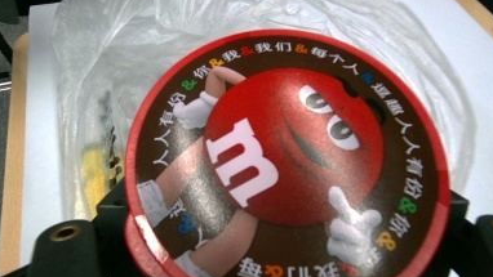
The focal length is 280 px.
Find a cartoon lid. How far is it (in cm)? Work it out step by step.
Pixel: (288, 183)
Edge pixels: (127, 165), (445, 165)
Apparent size = 445 - 127 = 318 px
Physical size ≈ 8.2 cm
Distance from the camera = focal length × physical size / apparent size = 280 × 8.2 / 318 = 7.2 cm
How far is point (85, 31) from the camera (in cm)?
20.3
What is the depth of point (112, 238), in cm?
7.2
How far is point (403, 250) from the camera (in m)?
0.065
